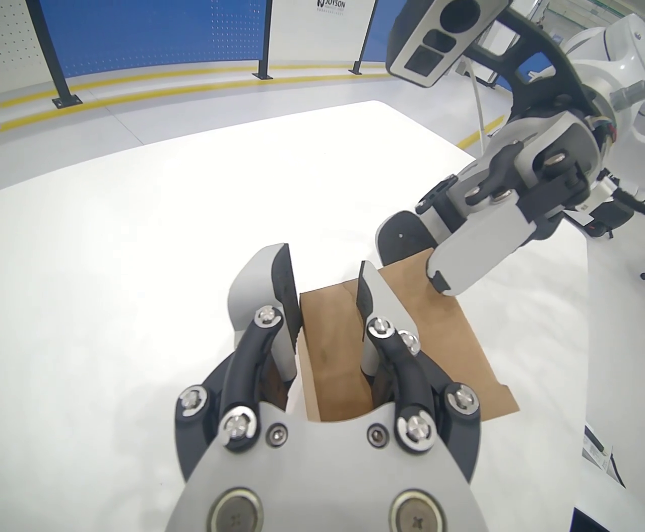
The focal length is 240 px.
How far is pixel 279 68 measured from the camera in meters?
2.240

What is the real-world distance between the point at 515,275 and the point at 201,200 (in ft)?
1.389

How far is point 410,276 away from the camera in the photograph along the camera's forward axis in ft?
0.435

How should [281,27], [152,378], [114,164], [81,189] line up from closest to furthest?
[152,378] < [81,189] < [114,164] < [281,27]

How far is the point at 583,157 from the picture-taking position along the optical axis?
0.102 metres

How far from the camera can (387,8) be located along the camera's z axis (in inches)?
100.54

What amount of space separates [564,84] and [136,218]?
0.354 meters

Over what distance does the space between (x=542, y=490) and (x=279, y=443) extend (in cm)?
27.1

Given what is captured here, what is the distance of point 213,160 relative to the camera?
1.048 feet

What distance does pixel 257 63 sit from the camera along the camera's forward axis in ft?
6.842

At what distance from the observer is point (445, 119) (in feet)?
9.226

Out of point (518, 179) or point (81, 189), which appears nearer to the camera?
point (518, 179)

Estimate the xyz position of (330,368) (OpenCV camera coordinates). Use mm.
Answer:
(1, 48, 114)

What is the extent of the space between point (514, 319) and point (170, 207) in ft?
1.375

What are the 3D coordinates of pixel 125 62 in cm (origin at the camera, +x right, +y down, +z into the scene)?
(-133.9, -134.5, 144.5)

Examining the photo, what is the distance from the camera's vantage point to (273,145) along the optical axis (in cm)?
37.7

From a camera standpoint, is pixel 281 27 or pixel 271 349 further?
pixel 281 27

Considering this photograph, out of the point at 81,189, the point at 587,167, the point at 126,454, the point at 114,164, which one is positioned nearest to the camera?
the point at 587,167

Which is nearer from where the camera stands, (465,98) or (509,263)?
(509,263)

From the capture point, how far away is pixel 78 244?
20.7 centimetres

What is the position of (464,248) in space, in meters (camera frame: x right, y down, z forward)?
(0.065, -0.009, 0.115)

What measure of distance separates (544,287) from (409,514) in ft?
1.351

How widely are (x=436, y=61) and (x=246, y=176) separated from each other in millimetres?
254
